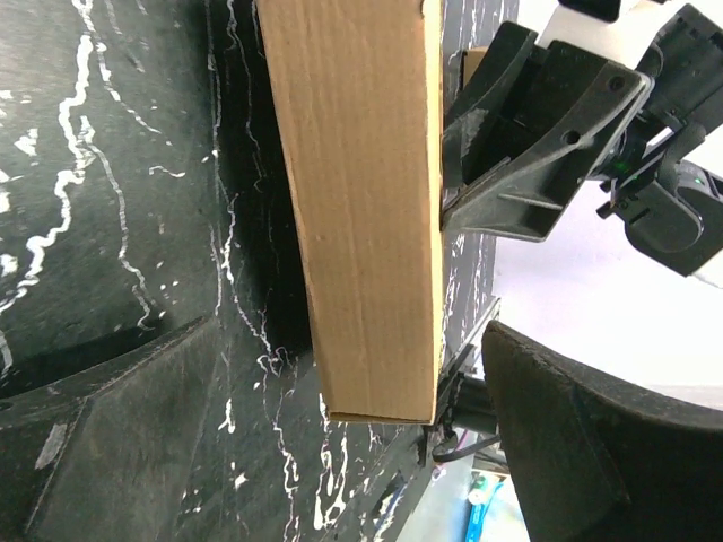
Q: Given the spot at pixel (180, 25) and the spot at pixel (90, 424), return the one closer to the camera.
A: The spot at pixel (90, 424)
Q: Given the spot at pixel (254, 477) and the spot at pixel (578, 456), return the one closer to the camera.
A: The spot at pixel (578, 456)
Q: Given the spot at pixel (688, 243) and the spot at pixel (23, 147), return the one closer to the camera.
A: The spot at pixel (23, 147)
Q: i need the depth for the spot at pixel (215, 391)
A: 0.174 m
